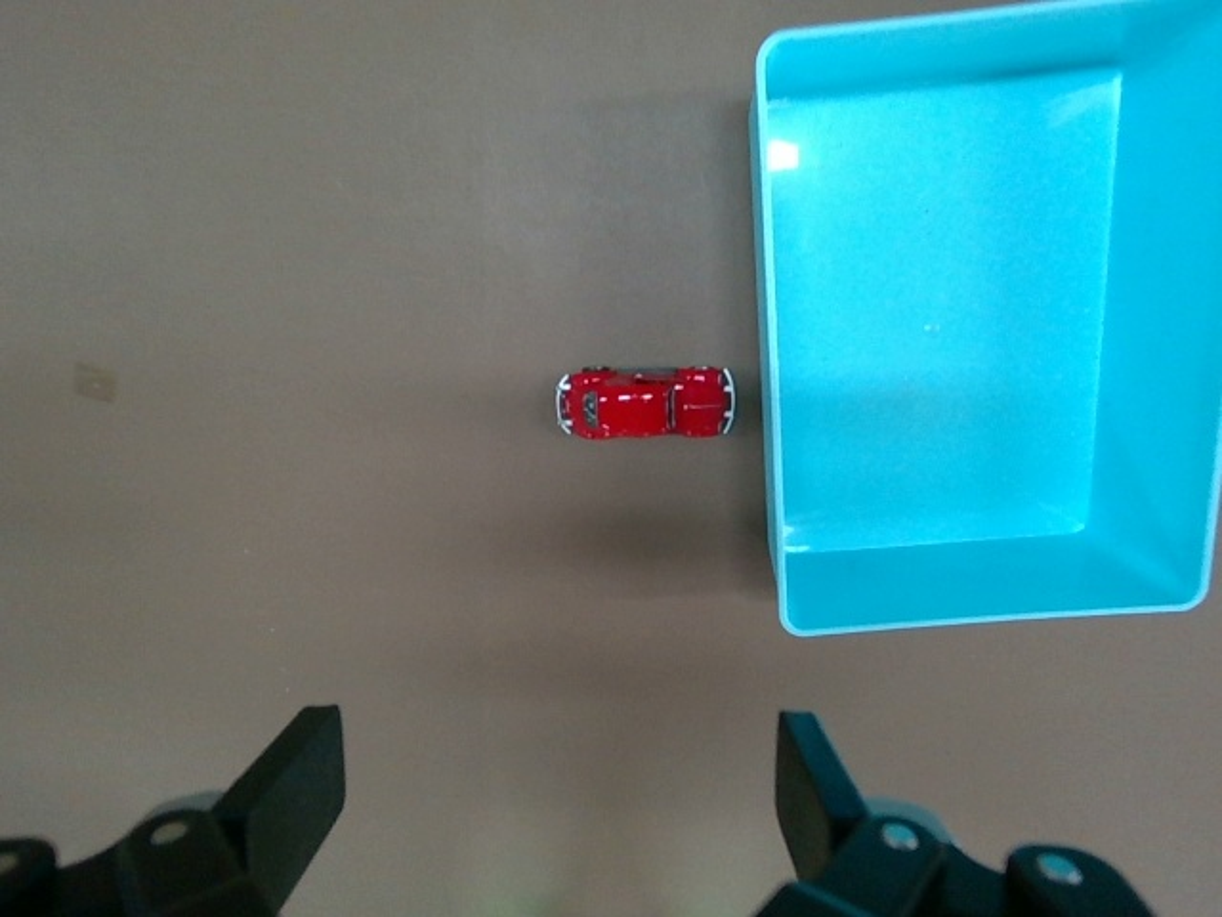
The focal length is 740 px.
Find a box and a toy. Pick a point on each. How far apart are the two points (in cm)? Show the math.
Box: pixel (936, 344), depth ~ 48.2 cm
Toy: pixel (648, 402), depth ~ 45.9 cm
Difference across the image ~ 19.4 cm
Depth difference = 48.2 - 45.9 = 2.3 cm
Distance = sqrt(difference across the image**2 + depth difference**2) = sqrt(19.4**2 + 2.3**2) = 19.5 cm
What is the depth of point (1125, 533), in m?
0.471
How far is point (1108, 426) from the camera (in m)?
0.478
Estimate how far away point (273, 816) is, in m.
0.119
